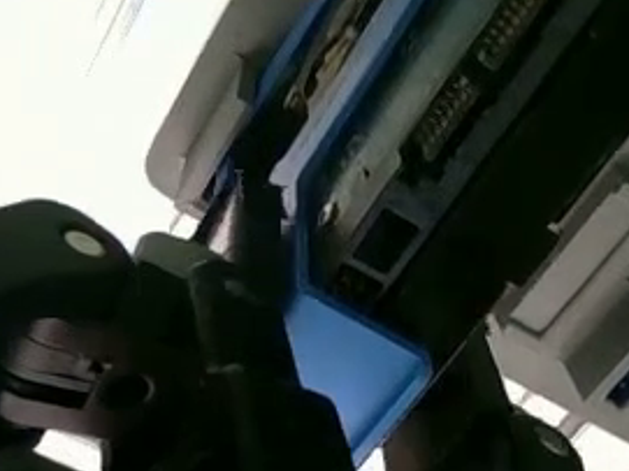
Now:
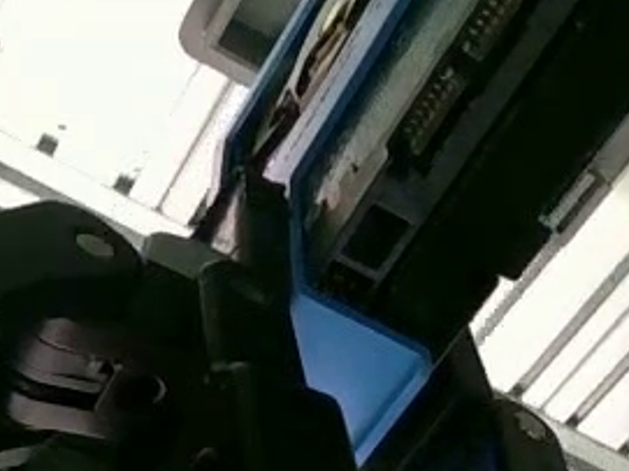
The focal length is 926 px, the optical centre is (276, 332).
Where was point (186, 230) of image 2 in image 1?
hidden
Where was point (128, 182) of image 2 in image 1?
hidden
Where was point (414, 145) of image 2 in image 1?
moved
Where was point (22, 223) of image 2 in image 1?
on the gripper
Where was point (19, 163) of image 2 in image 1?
out of view
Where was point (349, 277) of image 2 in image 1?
moved
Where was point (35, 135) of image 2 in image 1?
out of view
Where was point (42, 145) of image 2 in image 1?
out of view
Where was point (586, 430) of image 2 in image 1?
out of view
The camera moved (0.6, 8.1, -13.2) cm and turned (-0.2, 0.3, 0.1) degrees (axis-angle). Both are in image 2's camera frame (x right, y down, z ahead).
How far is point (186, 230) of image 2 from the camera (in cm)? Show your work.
In image 1: hidden, so can't triangulate
Depth by eye ~ 45.6 cm
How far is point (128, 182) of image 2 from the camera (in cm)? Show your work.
In image 1: hidden, so can't triangulate
Depth by eye ~ 44.7 cm
